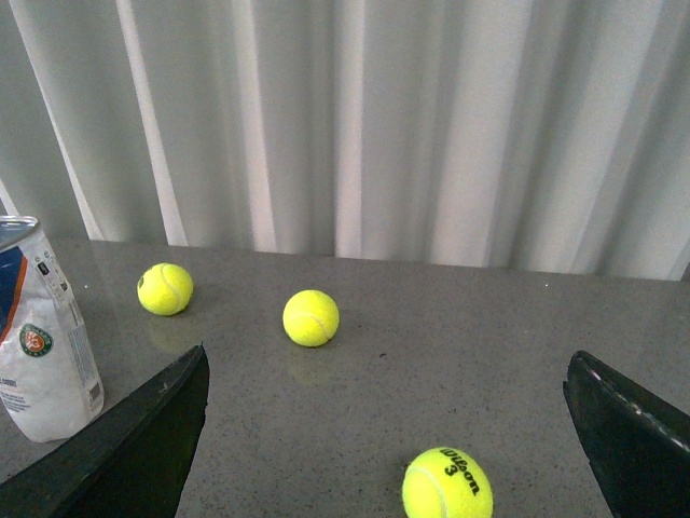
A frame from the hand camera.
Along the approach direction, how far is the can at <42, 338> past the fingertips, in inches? The can at <42, 338> is 7.3 inches ahead.
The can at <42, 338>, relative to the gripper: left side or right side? Confirmed: left.
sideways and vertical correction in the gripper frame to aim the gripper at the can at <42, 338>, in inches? You'd move 9.8 inches to the left and 5.9 inches down.
